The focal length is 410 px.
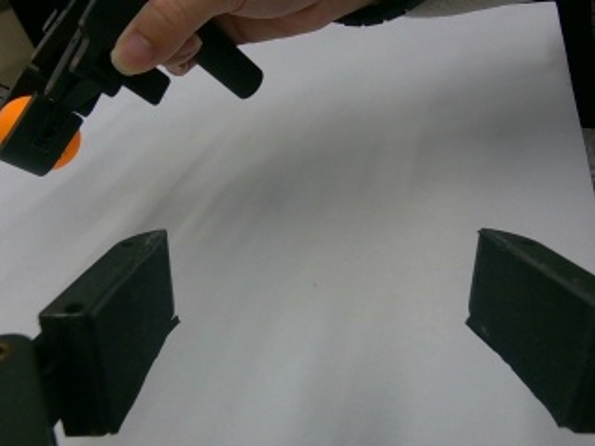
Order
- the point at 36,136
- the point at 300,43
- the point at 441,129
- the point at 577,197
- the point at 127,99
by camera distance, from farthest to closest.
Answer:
the point at 300,43 > the point at 127,99 > the point at 441,129 > the point at 577,197 > the point at 36,136

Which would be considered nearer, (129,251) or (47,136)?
(129,251)

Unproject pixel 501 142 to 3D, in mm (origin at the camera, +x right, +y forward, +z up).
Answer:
(154, 308, 61)

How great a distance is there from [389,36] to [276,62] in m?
0.147

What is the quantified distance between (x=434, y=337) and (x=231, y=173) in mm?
199

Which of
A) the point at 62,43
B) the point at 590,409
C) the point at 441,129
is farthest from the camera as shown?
the point at 441,129

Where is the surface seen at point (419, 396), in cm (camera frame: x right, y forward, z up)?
(5.4, 17.8, -7.7)

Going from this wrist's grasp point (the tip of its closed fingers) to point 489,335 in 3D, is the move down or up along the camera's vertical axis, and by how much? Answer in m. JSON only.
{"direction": "down", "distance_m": 0.020}

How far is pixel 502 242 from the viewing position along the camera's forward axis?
9.4cm

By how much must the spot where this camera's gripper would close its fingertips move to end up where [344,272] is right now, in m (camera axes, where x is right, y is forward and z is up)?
(0.020, 0.122, -0.021)

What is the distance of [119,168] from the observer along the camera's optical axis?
1.151ft

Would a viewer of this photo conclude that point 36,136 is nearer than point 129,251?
No

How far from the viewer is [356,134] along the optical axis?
1.130 ft

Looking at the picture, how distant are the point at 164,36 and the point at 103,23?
0.026 m

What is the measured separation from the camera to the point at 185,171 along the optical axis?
33.4cm

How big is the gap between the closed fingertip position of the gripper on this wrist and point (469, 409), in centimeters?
11.3

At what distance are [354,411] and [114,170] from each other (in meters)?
0.283

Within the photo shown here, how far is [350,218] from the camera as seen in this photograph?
269 millimetres

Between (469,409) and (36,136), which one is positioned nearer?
(469,409)

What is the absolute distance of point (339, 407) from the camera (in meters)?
0.179

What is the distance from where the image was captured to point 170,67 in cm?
24.2

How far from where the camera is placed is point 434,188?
0.280 metres

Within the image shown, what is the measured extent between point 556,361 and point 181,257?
22.1 centimetres

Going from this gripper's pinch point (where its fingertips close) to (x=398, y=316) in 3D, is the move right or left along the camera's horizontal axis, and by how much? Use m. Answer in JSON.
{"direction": "right", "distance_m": 0.045}

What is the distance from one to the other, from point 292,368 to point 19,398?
0.154 m

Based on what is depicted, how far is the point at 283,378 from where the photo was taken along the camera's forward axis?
0.628 feet

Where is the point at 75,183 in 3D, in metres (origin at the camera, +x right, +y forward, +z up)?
(-0.190, 0.341, 0.034)
